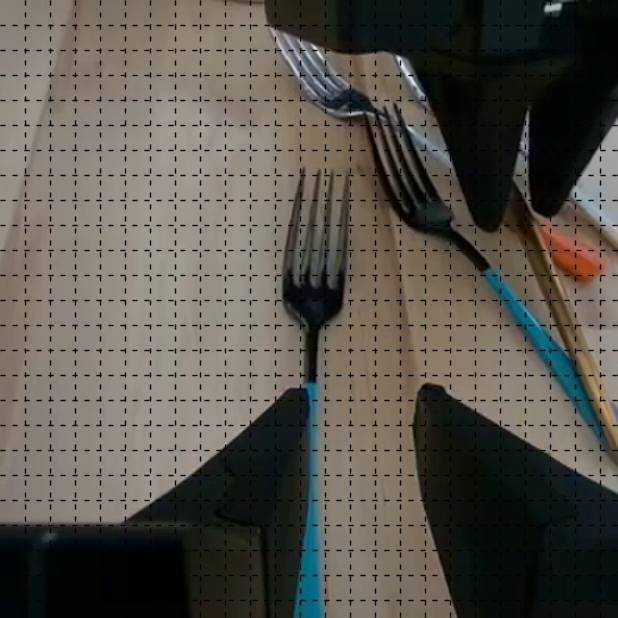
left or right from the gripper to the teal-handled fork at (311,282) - left
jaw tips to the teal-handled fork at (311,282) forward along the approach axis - 94 millimeters
